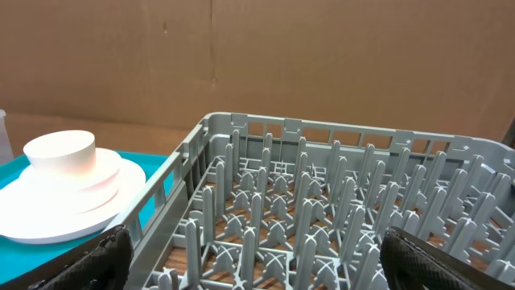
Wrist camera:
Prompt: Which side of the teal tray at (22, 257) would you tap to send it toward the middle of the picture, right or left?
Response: left

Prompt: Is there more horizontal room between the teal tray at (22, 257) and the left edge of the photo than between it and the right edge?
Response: no

